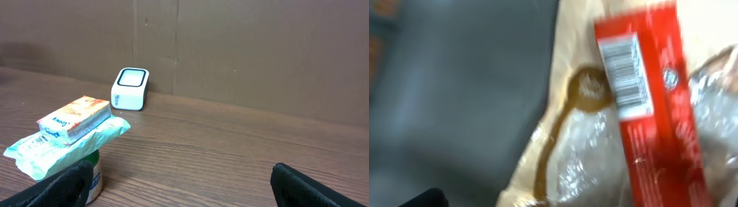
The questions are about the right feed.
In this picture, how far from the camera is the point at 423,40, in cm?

Maybe 16.1 centimeters.

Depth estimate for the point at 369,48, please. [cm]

The camera is 14.8 centimeters from the point at 369,48.

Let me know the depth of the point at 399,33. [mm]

It's about 157 millimeters away.

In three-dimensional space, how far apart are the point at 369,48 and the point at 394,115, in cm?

It comes to 3.6 centimeters.

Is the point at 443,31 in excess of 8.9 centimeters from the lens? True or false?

True

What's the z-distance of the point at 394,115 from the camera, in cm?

Approximately 16.6 centimeters.

